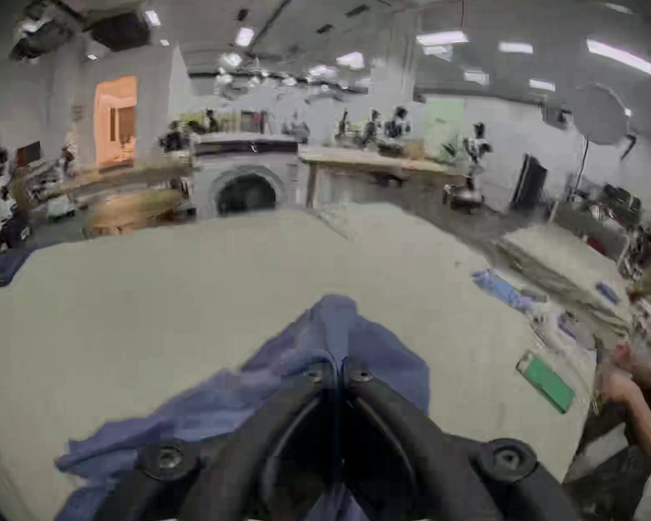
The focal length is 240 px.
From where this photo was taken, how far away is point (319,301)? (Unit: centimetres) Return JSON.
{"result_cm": 48.8}
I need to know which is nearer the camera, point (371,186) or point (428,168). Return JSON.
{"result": "point (428,168)"}
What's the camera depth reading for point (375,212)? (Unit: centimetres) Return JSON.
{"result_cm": 104.1}
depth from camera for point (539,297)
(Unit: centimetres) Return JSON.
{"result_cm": 55.4}
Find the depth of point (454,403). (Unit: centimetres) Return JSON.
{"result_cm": 29.7}
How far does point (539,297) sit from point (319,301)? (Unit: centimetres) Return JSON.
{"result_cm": 69.7}
